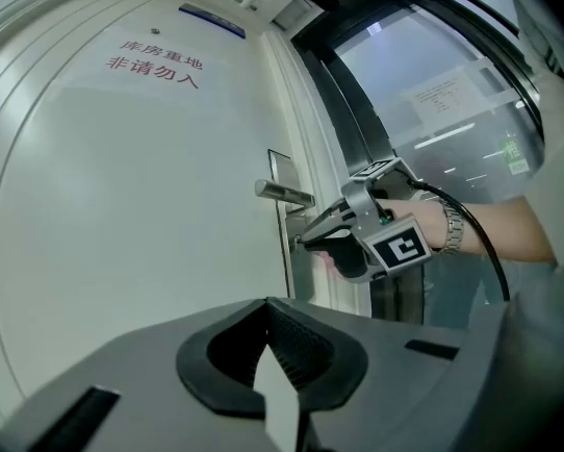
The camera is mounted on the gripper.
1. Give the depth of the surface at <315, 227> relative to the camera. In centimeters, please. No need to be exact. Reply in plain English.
Estimated at 24 centimetres.
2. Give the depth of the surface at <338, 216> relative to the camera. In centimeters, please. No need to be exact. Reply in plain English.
Estimated at 22 centimetres.
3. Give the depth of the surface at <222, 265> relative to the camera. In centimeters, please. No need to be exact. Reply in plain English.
Estimated at 20 centimetres.
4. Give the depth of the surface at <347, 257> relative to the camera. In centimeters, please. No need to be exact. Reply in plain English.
Estimated at 21 centimetres.
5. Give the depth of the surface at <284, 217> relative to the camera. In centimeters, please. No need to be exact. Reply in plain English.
Estimated at 29 centimetres.
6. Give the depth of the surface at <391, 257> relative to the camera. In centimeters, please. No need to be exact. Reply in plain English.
Estimated at 14 centimetres.
